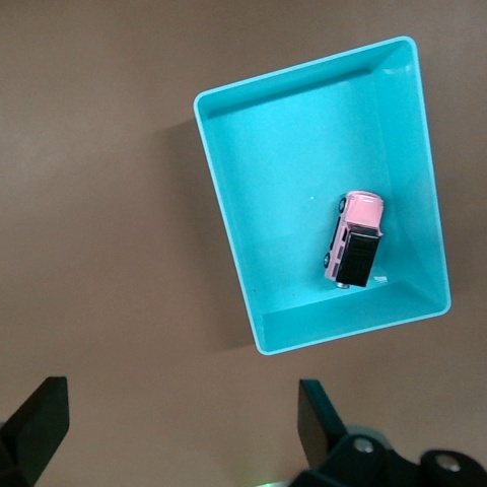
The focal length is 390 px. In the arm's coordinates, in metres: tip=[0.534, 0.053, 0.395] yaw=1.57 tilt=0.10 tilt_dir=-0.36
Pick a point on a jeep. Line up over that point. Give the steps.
Jeep: pixel (352, 240)
Spot straight below the gripper: (213, 228)
Offset right in the picture ≈ 0.174 m
Offset up in the picture ≈ -0.007 m
Picture right, in the arm's axes = (cos(yaw), sin(yaw)) = (cos(1.57), sin(1.57)) = (0.001, 1.000)
Picture up, in the arm's axes = (-sin(yaw), cos(yaw)) = (-1.000, 0.001)
Move = offset right × picture right + offset up × picture up = 0.174 × (0.001, 1.000) + (-0.007) × (-1.000, 0.001) = (0.007, 0.174) m
New position = tip + move = (0.534, 0.053) + (0.007, 0.174) = (0.541, 0.227) m
Length of the move = √(0.007² + 0.174²) = 0.174 m
Lined up already (within 0.02 m)? 0.174 ≥ 0.02, so no
